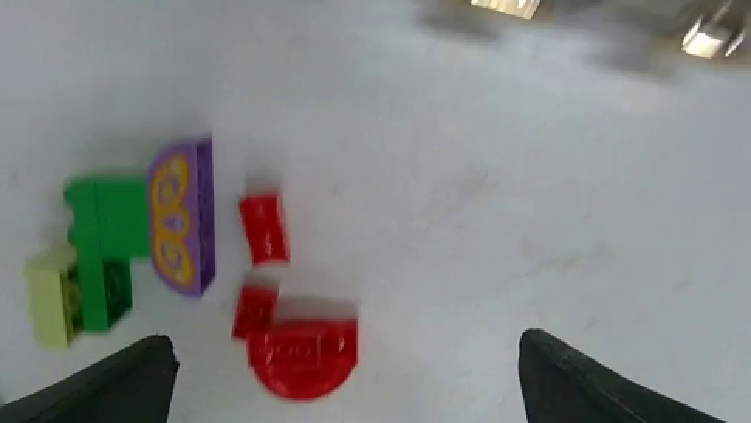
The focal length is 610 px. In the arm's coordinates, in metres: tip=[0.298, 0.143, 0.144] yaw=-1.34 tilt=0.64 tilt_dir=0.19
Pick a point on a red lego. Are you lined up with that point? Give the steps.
Red lego: at (262, 214)
Going straight down, the gripper lands at: (347, 242)
Offset right in the image ≈ -0.034 m
Offset up in the image ≈ 0.015 m
Image right, in the arm's axes = (cos(yaw), sin(yaw)) = (cos(-1.34), sin(-1.34)) = (0.229, -0.973)
Image up, in the arm's axes = (-sin(yaw), cos(yaw)) = (0.973, 0.229)
Move = offset right × image right + offset up × image up = -0.034 × (0.229, -0.973) + 0.015 × (0.973, 0.229) = (0.007, 0.037) m
Goal = tip + move = (0.298, 0.143) + (0.007, 0.037) = (0.305, 0.180) m
Length of the move = √(0.007² + 0.037²) = 0.038 m
Lined up (within 0.02 m)? 0.038 ≥ 0.02, so no
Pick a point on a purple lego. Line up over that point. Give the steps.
Purple lego: at (180, 177)
Going straight down, the gripper lands at: (347, 242)
Offset right in the image ≈ -0.062 m
Offset up in the image ≈ 0.032 m
Image right, in the arm's axes = (cos(yaw), sin(yaw)) = (cos(-1.34), sin(-1.34)) = (0.229, -0.973)
Image up, in the arm's axes = (-sin(yaw), cos(yaw)) = (0.973, 0.229)
Move = offset right × image right + offset up × image up = -0.062 × (0.229, -0.973) + 0.032 × (0.973, 0.229) = (0.017, 0.068) m
Goal = tip + move = (0.298, 0.143) + (0.017, 0.068) = (0.315, 0.211) m
Length of the move = √(0.017² + 0.068²) = 0.070 m
Lined up before the move (within 0.02 m)? 0.070 ≥ 0.02, so no
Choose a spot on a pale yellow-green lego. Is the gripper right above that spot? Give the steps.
Pale yellow-green lego: at (51, 293)
Going straight down, the gripper lands at: (347, 242)
Offset right in the image ≈ -0.110 m
Offset up in the image ≈ -0.008 m
Image right, in the arm's axes = (cos(yaw), sin(yaw)) = (cos(-1.34), sin(-1.34)) = (0.229, -0.973)
Image up, in the arm's axes = (-sin(yaw), cos(yaw)) = (0.973, 0.229)
Move = offset right × image right + offset up × image up = -0.110 × (0.229, -0.973) + (-0.008) × (0.973, 0.229) = (-0.033, 0.105) m
Goal = tip + move = (0.298, 0.143) + (-0.033, 0.105) = (0.265, 0.248) m
Length of the move = √((-0.033)² + 0.105²) = 0.110 m
Lined up (within 0.02 m)? 0.110 ≥ 0.02, so no
